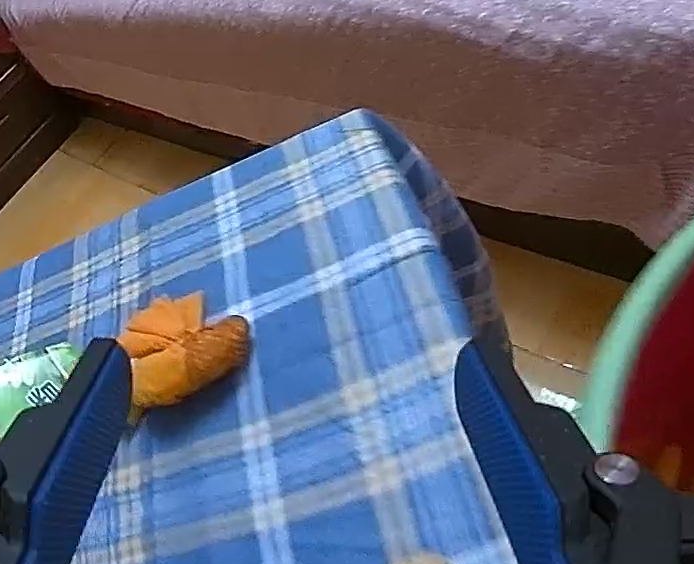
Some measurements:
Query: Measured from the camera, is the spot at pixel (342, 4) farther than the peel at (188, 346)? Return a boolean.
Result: true
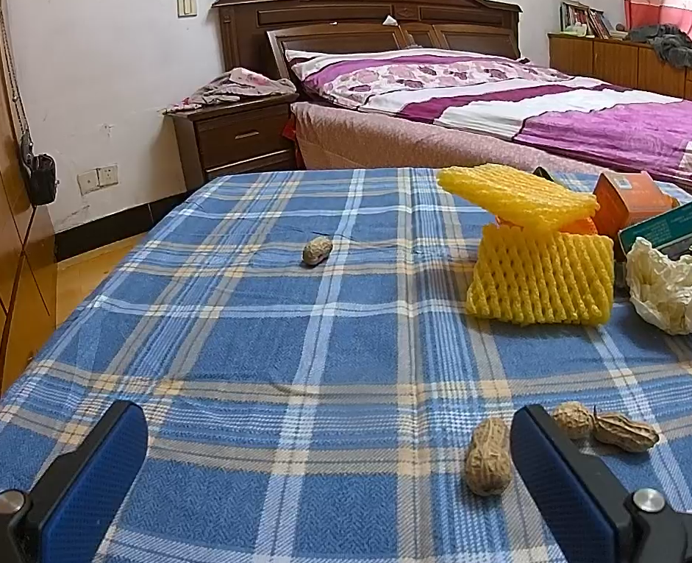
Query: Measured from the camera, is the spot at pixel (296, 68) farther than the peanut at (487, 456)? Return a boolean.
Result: true
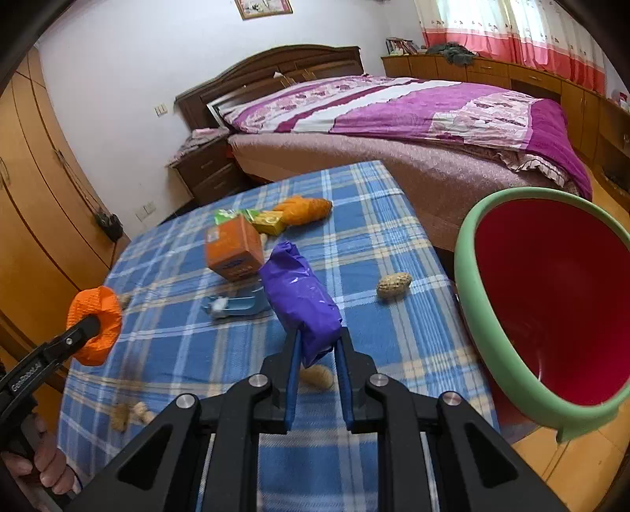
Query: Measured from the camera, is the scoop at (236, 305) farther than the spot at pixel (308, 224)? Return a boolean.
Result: false
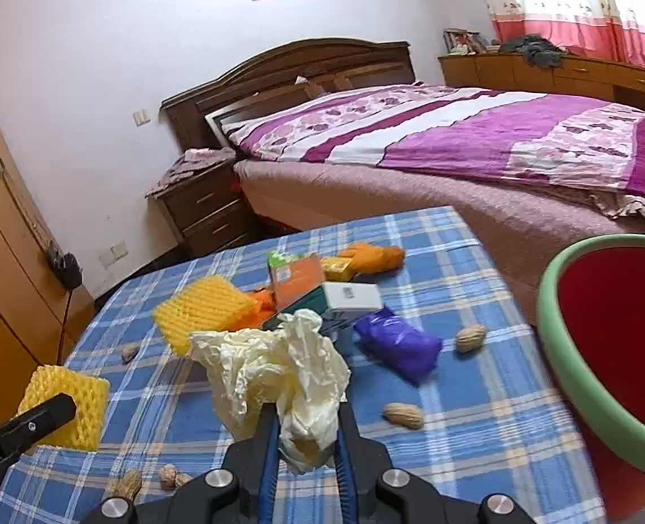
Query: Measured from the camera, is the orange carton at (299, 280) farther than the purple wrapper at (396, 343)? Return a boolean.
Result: true
